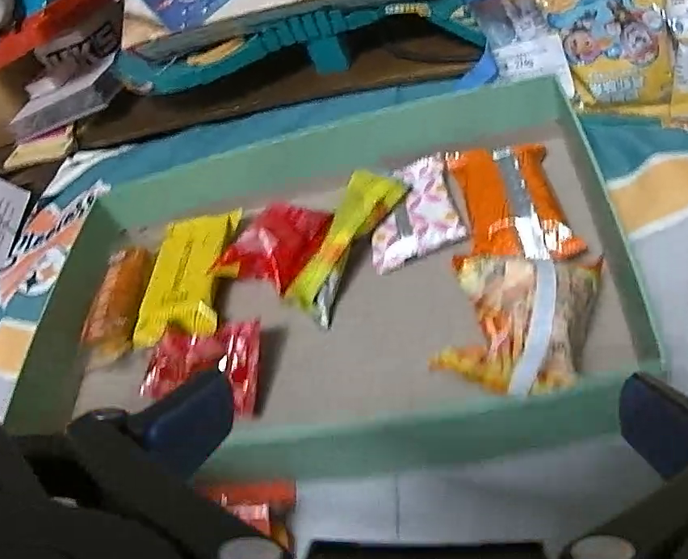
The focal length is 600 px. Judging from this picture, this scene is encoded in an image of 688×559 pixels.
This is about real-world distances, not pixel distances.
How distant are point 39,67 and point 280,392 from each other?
0.690 m

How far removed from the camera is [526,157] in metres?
0.379

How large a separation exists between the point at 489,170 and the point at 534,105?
6.2 centimetres

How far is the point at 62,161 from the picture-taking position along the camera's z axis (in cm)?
73.1

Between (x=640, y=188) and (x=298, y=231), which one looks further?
(x=298, y=231)

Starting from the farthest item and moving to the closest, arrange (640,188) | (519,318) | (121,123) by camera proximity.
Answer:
(121,123), (640,188), (519,318)

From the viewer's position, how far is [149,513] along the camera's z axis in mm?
67

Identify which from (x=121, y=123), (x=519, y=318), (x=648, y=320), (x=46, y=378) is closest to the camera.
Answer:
(x=648, y=320)

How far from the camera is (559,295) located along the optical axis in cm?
26.5

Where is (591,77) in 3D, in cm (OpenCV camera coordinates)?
(18.0, -14.7, 39.6)

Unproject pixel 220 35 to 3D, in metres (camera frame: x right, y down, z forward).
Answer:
(-0.127, -0.237, 0.552)

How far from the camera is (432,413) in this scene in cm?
24.8

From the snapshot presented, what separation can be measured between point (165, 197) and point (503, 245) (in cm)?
27.9

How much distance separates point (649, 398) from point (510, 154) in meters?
0.305

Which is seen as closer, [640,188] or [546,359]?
[546,359]

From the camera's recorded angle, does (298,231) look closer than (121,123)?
Yes

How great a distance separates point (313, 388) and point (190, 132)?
371 mm

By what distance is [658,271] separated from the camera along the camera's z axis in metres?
0.308

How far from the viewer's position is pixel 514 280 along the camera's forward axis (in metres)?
0.276

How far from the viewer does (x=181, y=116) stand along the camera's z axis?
24.89 inches

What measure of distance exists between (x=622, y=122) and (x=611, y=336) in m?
0.193

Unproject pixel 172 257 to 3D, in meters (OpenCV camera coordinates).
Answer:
(-0.129, -0.015, 0.439)

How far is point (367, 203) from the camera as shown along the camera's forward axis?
0.387m
